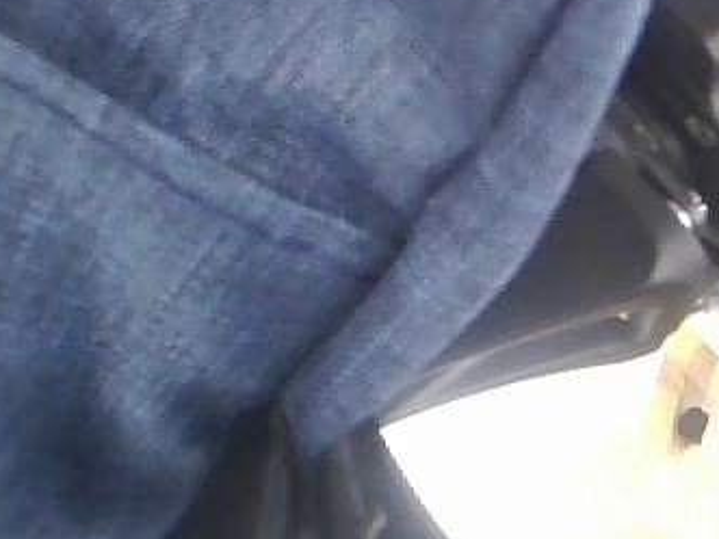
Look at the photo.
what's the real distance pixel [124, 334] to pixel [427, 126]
Approximately 0.036 m.
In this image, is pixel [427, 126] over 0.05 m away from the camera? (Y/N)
Y.
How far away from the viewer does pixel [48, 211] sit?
Approximately 0.095 m.
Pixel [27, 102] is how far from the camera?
Approximately 0.090 m.
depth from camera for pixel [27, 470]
Approximately 0.108 m.
